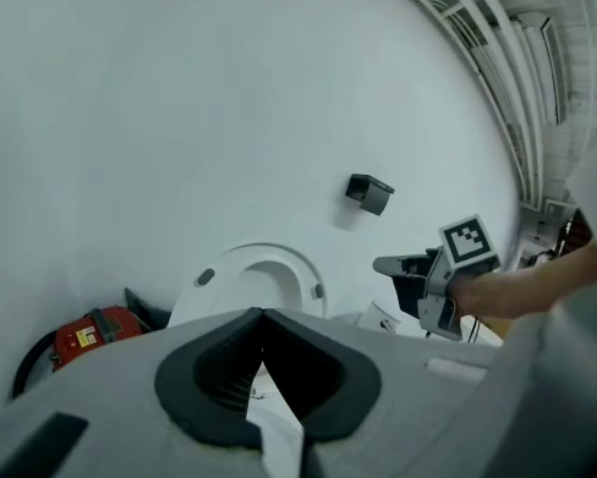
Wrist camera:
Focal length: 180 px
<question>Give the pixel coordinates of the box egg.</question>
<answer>box egg not found</answer>
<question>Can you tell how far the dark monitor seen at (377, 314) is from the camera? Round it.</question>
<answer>not in the image</answer>
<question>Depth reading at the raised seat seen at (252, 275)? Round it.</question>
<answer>39 centimeters</answer>
